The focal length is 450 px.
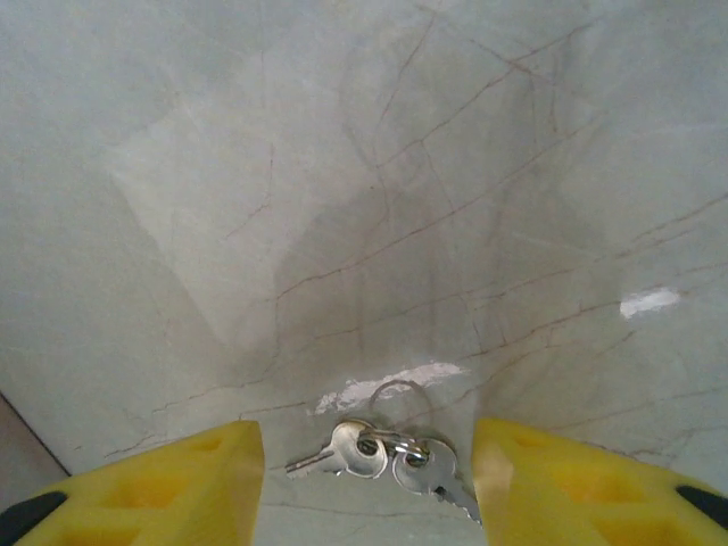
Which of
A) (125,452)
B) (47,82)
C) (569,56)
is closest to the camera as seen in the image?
(569,56)

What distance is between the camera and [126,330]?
0.352 feet

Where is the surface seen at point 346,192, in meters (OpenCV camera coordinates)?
(-0.002, -0.015, 0.082)

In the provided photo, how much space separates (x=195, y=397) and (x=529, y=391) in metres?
0.08

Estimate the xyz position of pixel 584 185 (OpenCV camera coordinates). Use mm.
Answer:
(37, -14, 72)

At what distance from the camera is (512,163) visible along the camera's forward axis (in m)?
0.07

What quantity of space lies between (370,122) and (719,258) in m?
0.06

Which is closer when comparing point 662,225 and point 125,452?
point 662,225

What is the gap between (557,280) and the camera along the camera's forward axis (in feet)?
0.26

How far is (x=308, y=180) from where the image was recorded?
0.08 meters

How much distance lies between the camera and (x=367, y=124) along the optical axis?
0.250ft

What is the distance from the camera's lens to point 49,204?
0.322ft

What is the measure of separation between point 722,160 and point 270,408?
9.9cm

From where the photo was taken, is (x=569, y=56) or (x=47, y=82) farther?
(x=47, y=82)

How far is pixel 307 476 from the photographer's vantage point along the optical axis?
11.2 cm

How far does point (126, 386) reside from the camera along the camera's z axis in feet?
0.38

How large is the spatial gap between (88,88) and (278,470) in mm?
96
